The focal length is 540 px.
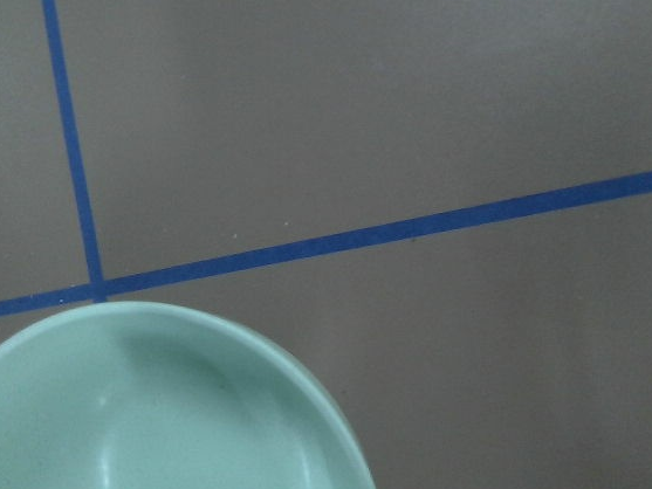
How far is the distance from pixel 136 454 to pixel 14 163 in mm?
246

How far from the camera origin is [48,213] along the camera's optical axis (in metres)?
0.34

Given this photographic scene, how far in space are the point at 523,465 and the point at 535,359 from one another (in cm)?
5.3

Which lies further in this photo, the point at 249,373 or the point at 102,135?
the point at 102,135

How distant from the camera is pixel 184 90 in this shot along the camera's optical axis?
1.045 ft

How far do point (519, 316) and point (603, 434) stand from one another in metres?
0.07

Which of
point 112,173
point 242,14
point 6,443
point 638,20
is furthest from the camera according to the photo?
point 112,173

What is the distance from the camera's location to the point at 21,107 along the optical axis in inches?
13.80

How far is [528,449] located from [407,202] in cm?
13.8

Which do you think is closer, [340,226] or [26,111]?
[340,226]

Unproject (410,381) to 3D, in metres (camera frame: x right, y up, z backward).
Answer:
(0.044, -0.072, -0.283)

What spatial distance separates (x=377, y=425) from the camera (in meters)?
0.29

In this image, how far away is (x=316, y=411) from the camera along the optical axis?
18.0 centimetres

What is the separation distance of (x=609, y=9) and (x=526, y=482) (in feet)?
0.77

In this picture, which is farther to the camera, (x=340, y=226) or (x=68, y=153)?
(x=68, y=153)

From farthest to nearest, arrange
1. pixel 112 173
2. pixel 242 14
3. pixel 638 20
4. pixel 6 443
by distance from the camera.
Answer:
1. pixel 112 173
2. pixel 242 14
3. pixel 638 20
4. pixel 6 443

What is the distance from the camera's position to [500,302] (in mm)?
271

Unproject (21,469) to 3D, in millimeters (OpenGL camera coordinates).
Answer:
(-103, -76, -183)

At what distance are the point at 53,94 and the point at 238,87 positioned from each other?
128 mm

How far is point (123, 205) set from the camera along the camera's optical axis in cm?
32.9

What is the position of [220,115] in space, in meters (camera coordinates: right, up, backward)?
(-0.061, 0.075, -0.312)

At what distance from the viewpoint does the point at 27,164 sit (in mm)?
349

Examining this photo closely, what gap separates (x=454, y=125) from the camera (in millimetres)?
277
